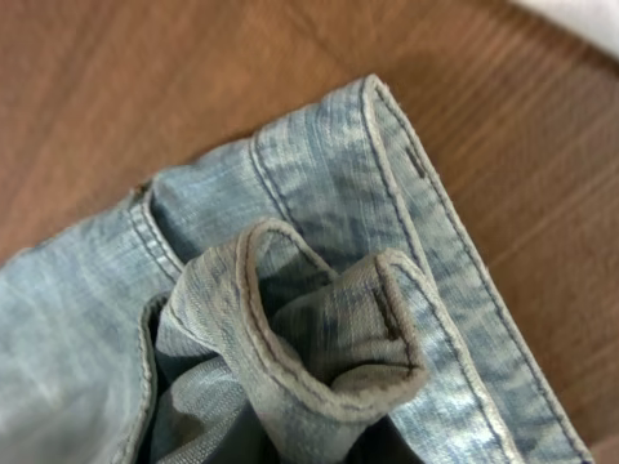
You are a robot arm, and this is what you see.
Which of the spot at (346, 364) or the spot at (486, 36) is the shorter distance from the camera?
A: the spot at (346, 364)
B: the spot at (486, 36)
A
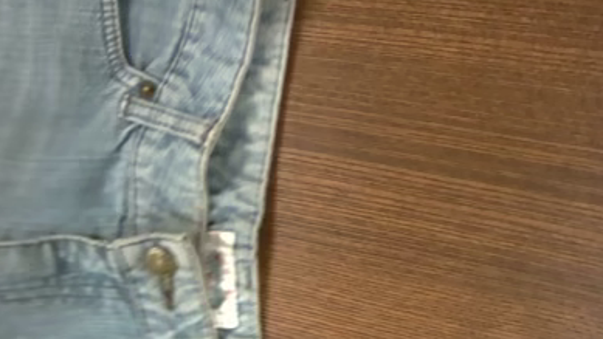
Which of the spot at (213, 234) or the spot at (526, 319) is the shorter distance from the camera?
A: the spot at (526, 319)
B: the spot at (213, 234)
A
